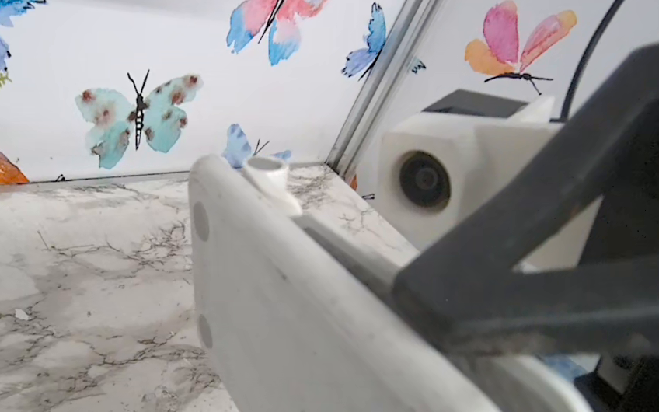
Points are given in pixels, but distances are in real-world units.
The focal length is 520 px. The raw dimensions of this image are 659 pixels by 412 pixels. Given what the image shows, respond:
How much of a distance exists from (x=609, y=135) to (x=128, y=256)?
1.414 feet

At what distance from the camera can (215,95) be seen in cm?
62.6

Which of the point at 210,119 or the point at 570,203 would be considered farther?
the point at 210,119

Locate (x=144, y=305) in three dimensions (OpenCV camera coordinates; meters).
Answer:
(-0.158, 0.079, 0.422)

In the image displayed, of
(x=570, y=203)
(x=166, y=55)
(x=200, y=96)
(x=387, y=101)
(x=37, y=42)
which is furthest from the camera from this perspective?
(x=387, y=101)

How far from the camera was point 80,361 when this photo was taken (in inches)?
13.60

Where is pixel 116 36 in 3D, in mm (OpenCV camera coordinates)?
(-206, -153, 491)

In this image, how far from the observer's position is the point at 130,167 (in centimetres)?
58.6

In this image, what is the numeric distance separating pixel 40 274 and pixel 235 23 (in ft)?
1.106

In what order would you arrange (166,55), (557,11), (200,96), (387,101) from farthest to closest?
(387,101) → (557,11) → (200,96) → (166,55)

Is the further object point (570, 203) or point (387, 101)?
point (387, 101)

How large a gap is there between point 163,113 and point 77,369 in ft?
1.049

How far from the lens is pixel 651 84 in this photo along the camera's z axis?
9.6cm

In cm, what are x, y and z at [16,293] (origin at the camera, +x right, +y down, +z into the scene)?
(-24.4, 6.2, 36.1)

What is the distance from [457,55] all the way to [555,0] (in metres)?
0.111

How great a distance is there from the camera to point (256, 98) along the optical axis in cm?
67.7

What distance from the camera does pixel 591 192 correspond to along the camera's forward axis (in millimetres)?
93

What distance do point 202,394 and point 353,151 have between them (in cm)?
52.8

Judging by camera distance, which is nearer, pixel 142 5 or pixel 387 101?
pixel 142 5

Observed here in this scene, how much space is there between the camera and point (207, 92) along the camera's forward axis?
614 millimetres

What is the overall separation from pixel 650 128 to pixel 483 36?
0.678 metres

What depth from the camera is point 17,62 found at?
0.429m

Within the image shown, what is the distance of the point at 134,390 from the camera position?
13.82 inches
